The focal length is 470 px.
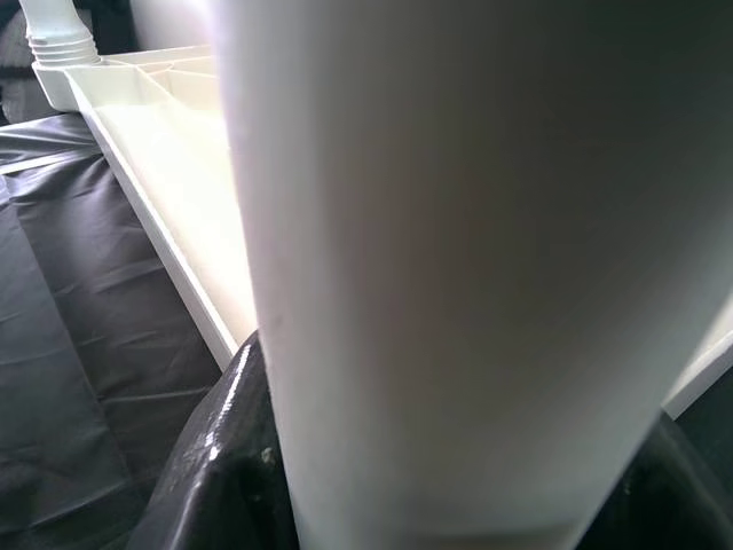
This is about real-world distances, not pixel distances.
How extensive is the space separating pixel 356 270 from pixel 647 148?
2.9 cm

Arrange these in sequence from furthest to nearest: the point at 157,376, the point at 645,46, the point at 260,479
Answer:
the point at 157,376 > the point at 260,479 > the point at 645,46

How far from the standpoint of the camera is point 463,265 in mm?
45

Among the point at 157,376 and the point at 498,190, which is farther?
the point at 157,376

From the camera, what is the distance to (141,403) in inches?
6.13

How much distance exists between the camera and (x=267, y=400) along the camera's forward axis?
6.3 centimetres

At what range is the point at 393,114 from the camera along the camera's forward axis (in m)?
0.041

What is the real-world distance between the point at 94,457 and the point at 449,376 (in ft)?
0.449

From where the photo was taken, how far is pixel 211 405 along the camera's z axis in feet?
0.215

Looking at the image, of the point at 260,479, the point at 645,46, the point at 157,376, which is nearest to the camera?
the point at 645,46

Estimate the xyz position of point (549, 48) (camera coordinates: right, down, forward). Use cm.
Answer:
(1.5, -1.8, 3.6)

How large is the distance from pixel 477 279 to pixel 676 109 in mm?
22

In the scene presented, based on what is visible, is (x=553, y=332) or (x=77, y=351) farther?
(x=77, y=351)

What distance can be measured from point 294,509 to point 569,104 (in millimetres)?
58

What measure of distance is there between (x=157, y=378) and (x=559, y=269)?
0.155 m

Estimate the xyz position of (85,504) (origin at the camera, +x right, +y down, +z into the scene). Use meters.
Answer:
(-0.079, 0.066, 0.131)

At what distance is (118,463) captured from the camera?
0.140 meters

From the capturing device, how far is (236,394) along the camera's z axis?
65 millimetres

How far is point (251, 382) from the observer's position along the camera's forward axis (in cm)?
6.6

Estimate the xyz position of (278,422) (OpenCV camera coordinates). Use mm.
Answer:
(-11, 19, 60)

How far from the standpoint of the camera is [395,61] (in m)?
0.039
